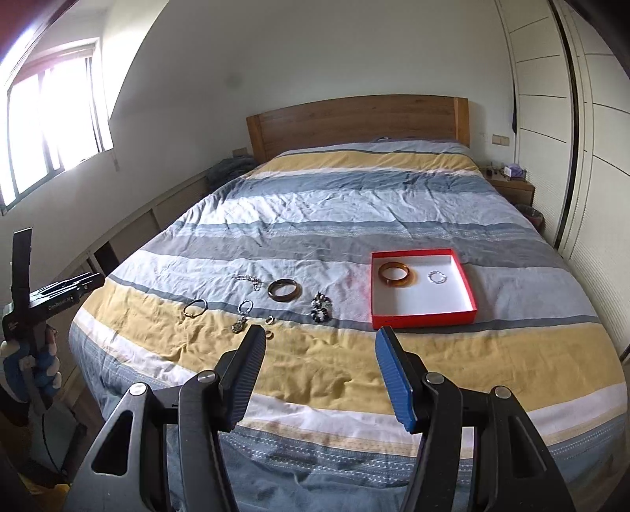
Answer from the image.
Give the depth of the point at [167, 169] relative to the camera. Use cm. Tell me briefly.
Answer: In this image, the depth of the point at [167, 169] is roughly 156.8 centimetres.
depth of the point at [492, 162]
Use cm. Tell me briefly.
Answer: Measured from the camera, the point at [492, 162] is 153.9 centimetres away.
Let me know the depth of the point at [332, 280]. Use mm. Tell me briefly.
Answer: Relative to the camera, the point at [332, 280] sits at a depth of 575 millimetres.
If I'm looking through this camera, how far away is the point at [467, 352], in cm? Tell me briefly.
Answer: In camera coordinates, the point at [467, 352] has a depth of 35.6 centimetres.
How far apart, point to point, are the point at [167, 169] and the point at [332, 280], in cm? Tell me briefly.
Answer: The point at [332, 280] lies at a distance from the point at [167, 169] of about 181.3 centimetres.
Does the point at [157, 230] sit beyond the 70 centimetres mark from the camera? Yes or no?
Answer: yes
